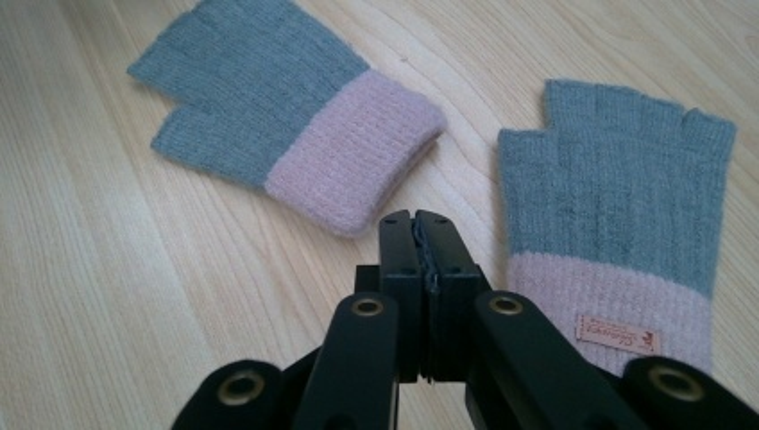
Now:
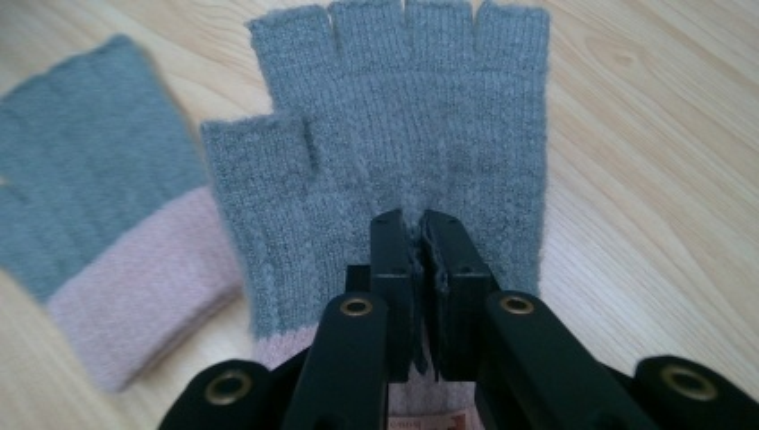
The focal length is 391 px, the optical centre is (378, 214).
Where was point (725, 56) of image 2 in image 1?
out of view
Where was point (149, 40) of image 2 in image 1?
out of view
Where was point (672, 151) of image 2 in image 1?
out of view
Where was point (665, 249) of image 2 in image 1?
out of view
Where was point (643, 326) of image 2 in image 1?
out of view
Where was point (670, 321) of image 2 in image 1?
out of view
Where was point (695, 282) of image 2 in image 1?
out of view
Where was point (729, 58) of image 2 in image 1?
out of view
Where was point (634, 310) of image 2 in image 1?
out of view
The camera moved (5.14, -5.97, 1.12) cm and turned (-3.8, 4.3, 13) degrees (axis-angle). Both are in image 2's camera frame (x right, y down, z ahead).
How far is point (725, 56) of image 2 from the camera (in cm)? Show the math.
Match in image 1: out of view, so can't triangulate
Estimated depth ≈ 21.7 cm
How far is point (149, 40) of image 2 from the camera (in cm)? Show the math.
Match in image 1: out of view, so can't triangulate
Estimated depth ≈ 21.3 cm
